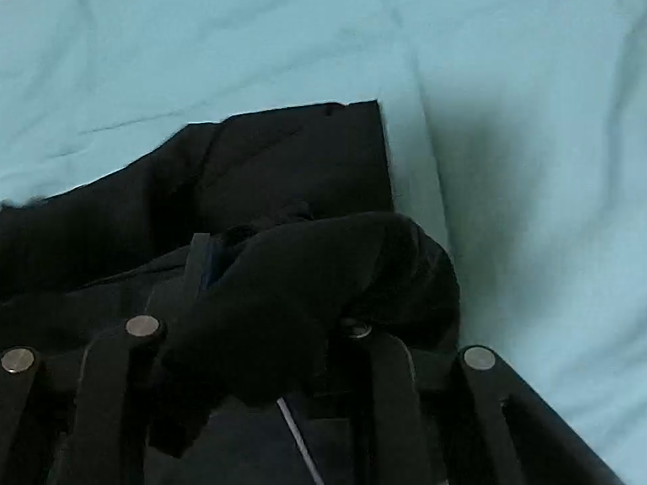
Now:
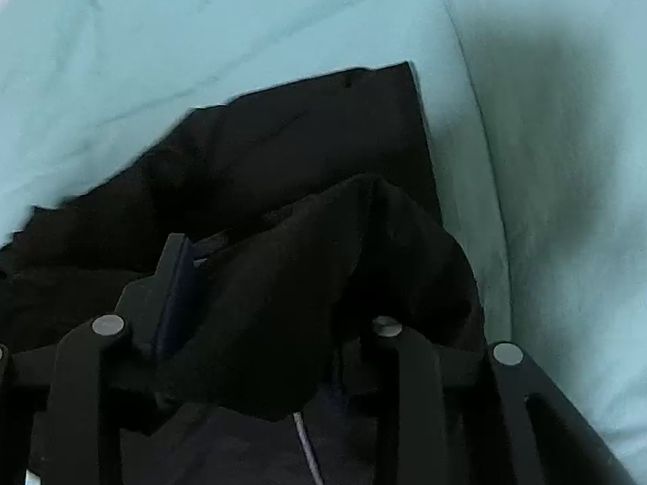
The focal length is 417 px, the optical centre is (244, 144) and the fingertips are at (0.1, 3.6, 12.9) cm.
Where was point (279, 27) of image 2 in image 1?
[269, 66]
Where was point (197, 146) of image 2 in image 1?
[192, 156]
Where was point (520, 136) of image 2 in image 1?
[463, 169]
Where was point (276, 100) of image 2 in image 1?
[261, 124]
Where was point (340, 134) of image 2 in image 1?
[316, 154]
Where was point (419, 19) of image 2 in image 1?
[389, 72]
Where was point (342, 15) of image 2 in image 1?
[325, 61]
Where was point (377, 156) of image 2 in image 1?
[346, 175]
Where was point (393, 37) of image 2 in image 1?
[366, 84]
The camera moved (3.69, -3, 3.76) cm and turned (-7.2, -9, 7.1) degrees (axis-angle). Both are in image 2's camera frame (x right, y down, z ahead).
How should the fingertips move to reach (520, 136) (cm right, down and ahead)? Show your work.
In image 1: (463, 169)
Lens distortion: significant, but it mostly cancels in the depth
Without the rotation = (463, 169) rotated by (7.2, 9, -7.1) degrees = (554, 82)
Disparity in y = 82 − 136 = -54 px
Pixels from centre = 82 − 144 = -62 px
Depth = (focal length × move down − pixels from centre × move ahead) ÷ disparity = (417 × (-3) − (-62) × 3.76) ÷ (-54) = (-1251 − (-233.12)) ÷ (-54) = -1017.88 ÷ (-54) = 18.8 cm
Right of the camera ≈ 14.8 cm
Down from the camera ≈ -0.4 cm
Offset = (right, down, depth) − fingertips = (14.8, -0.4, 18.8) − (0.1, 3.6, 12.9) = (14.7, -4.0, 5.9) cm
Is that point where the fingertips would close? no
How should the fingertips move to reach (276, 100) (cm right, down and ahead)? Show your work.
In image 1: (261, 124)
Lens distortion: small
Without the rotation = (261, 124) rotated by (7.2, 9, -7.1) degrees = (322, 64)
Disparity in x = 322 − 276 = 46 px
Pixels from centre = 322 − 244 = 78 px
Depth = (focal length × move right − pixels from centre × move ahead) ÷ disparity = (417 × 3.69 − 78 × 3.76) ÷ 46 = (1538.73 − 293.28) ÷ 46 = 1245.45 ÷ 46 = 27.1 cm
Right of the camera = (x − centre x) × depth ÷ focal length = (276 − 244) × 27.1 ÷ 417 = 2.1 cm
Down from the camera = (y − centre y) × depth ÷ focal length = (100 − 144) × 27.1 ÷ 417 = -2.9 cm
Offset = (right, down, depth) − fingertips = (2.1, -2.9, 27.1) − (0.1, 3.6, 12.9) = (2.0, -6.5, 14.2) cm
Is that point where the fingertips would close? no
